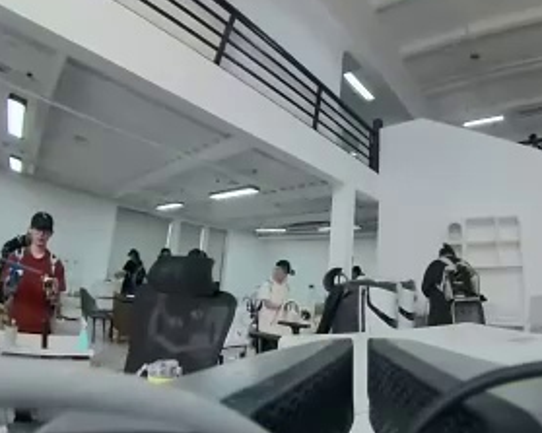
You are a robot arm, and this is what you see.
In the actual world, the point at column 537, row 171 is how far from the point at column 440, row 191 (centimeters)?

138

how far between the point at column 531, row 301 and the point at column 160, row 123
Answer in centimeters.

491

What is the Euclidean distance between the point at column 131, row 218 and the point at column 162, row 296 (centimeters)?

589

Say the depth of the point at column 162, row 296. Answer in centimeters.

137

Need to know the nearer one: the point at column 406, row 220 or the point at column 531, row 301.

point at column 531, row 301

